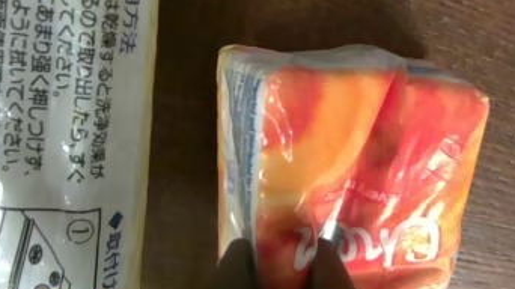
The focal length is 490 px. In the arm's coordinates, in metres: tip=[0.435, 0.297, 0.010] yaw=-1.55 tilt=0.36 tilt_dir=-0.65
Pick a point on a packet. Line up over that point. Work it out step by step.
Packet: at (350, 125)
Spot straight below the gripper: (276, 266)
Error right in the picture: about 0.011 m
Error up in the picture: about 0.030 m
Picture right, in the arm's axes = (cos(yaw), sin(yaw)) = (cos(-1.55), sin(-1.55)) = (0.021, -1.000)
Picture up, in the arm's axes = (-sin(yaw), cos(yaw)) = (1.000, 0.021)
Move = error right * picture right + error up * picture up = 0.011 * (0.021, -1.000) + 0.030 * (1.000, 0.021) = (0.030, -0.010) m
Target = tip + move = (0.435, 0.297) + (0.030, -0.010) = (0.465, 0.287) m
Length of the move = sqrt(0.030^2 + (-0.010)^2) = 0.032 m
Lined up before moving (within 0.02 m)? 0.032 >= 0.02, so no
